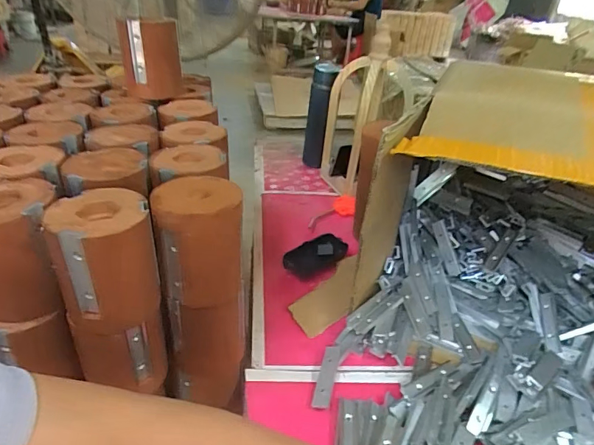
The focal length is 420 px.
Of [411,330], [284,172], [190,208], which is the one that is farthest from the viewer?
[284,172]

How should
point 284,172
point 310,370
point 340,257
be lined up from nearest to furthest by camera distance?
point 310,370, point 340,257, point 284,172

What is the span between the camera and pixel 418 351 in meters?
0.530

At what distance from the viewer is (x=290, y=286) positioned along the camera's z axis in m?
0.615

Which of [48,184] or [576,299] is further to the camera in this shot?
[576,299]

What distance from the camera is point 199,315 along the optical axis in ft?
1.295

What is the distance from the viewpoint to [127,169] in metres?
0.409

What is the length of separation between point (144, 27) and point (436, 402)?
0.581m

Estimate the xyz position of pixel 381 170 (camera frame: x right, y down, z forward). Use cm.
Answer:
(8.7, -5.4, 43.4)

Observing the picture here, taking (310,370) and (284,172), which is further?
(284,172)

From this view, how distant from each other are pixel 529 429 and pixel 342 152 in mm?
541

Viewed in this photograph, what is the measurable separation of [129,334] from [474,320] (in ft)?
1.440

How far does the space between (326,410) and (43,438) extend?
0.952ft

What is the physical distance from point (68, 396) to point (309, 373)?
0.969 ft

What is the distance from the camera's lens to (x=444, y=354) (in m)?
0.521

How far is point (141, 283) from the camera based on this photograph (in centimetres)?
35.0

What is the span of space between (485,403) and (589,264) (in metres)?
0.301

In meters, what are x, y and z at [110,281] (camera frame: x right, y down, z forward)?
(-0.149, 0.047, 0.334)

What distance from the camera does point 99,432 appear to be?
0.775 feet

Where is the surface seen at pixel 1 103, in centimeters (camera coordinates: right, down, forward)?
(-39.1, -15.7, 55.3)

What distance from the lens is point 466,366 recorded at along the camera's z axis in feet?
1.656

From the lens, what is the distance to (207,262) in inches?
14.44

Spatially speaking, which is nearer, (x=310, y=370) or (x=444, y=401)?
(x=444, y=401)
